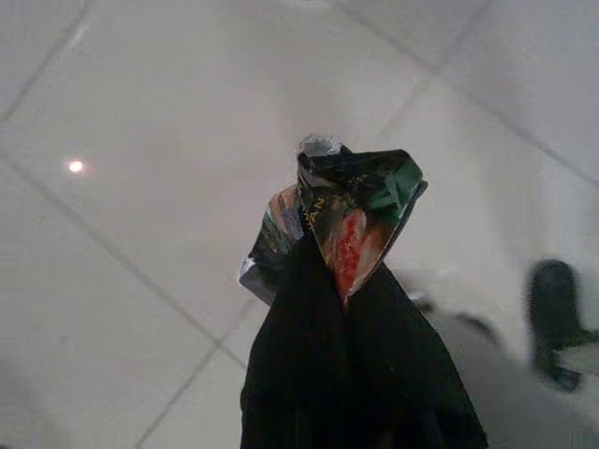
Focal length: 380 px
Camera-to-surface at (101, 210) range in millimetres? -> about 609 millimetres
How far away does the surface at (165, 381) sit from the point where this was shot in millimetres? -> about 618 millimetres
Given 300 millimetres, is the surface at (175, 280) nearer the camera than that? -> no
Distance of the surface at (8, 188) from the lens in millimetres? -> about 625 millimetres
